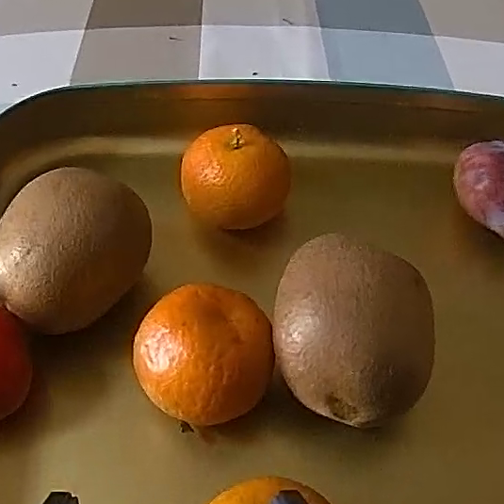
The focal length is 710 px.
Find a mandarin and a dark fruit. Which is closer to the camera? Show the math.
Mandarin: at (203, 349), depth ≈ 20.1 cm
Dark fruit: at (496, 179), depth ≈ 23.9 cm
Compare the depths: 20.1 < 23.9
Closer: mandarin
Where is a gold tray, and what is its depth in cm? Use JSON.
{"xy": [476, 477], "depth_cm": 21.0}
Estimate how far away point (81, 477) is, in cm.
21.8
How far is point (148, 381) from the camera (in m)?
0.208
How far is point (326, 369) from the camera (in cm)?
19.3
